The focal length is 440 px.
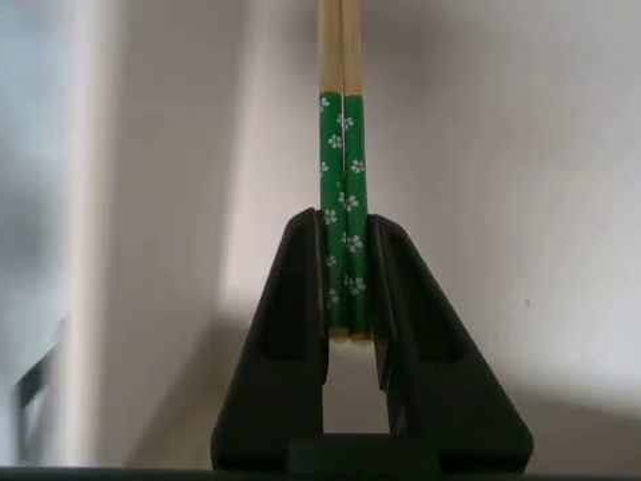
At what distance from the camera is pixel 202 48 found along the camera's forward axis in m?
0.221

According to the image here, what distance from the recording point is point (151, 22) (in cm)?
17.7

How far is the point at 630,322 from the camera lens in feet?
0.884

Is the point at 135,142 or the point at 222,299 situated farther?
the point at 222,299

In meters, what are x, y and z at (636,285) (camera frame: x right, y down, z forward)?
(0.189, 0.027, 0.265)

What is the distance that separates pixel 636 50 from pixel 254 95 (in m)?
0.219

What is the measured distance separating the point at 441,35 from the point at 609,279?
0.178 meters

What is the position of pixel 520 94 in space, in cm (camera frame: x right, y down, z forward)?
(11.6, -8.5, 25.6)

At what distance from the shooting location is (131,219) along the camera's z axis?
0.188 metres

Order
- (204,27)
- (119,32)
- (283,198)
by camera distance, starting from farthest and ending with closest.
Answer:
(283,198) → (204,27) → (119,32)

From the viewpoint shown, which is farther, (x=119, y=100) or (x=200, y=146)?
(x=200, y=146)

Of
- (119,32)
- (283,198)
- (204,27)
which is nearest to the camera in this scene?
(119,32)

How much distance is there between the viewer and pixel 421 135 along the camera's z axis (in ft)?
0.888

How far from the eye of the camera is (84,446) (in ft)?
0.648

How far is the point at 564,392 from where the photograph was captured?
287 millimetres

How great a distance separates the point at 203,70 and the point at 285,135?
0.073 metres

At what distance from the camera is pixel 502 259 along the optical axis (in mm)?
277

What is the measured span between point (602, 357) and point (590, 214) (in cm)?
9.2

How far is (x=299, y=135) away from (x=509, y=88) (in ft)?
0.422

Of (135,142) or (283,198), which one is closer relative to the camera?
(135,142)

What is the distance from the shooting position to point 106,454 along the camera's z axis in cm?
21.1

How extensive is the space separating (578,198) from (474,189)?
0.194 feet

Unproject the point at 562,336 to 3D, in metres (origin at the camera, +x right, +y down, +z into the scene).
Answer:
(0.154, 0.061, 0.280)
